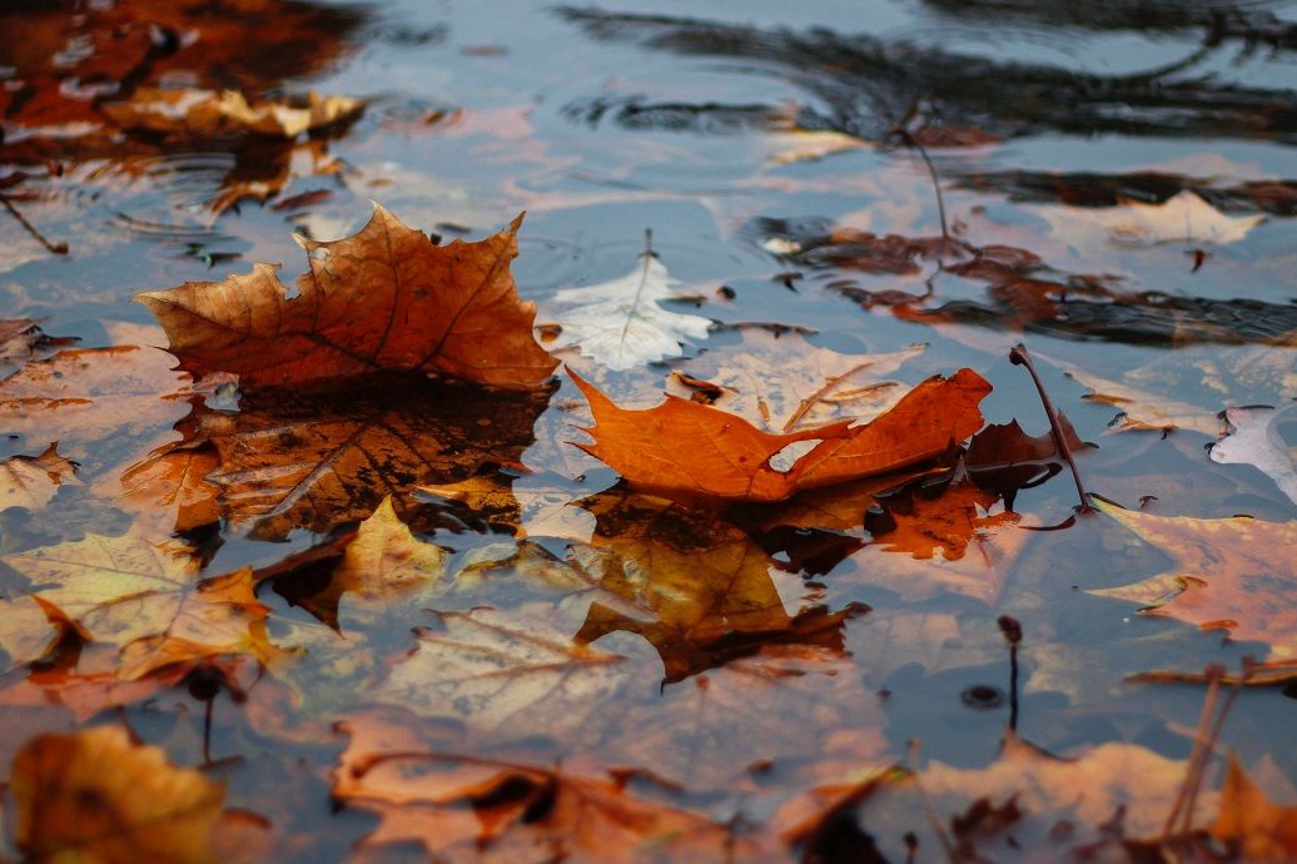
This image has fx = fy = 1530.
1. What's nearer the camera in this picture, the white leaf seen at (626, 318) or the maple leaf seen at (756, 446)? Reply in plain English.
When the white leaf seen at (626, 318) and the maple leaf seen at (756, 446) are compared by distance to the camera, the closer is the maple leaf.
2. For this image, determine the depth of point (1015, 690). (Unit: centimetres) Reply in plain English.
The range from the camera to point (1015, 690) is 41 cm.
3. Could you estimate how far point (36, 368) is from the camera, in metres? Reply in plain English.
In camera coordinates, point (36, 368) has a depth of 0.53 m.
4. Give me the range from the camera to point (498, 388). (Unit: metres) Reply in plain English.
Point (498, 388) has a depth from the camera of 0.53 m.
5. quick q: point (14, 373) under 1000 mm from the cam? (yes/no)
Yes.
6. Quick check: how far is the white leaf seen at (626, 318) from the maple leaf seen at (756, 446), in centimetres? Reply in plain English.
The vector from the white leaf seen at (626, 318) to the maple leaf seen at (756, 446) has a length of 15 cm.
